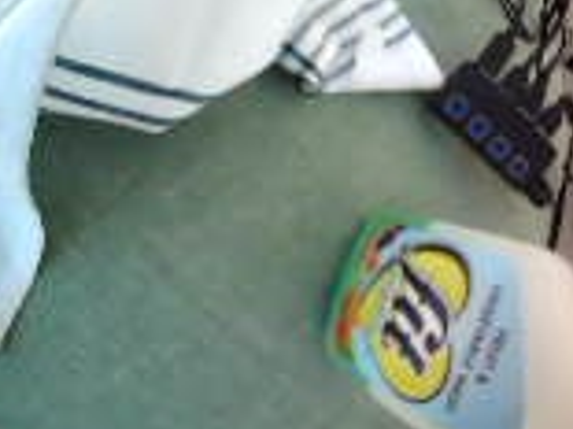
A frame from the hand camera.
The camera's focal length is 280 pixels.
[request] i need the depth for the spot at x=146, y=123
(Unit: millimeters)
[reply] 91 mm.
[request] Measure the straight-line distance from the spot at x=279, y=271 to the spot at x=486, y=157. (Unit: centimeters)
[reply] 14.1 cm.
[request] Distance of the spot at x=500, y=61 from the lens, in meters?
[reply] 0.130 m.
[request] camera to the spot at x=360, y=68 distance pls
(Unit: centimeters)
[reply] 12.2 cm.
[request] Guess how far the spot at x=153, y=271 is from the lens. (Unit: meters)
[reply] 0.127 m.
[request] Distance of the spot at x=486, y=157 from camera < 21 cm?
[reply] Yes.
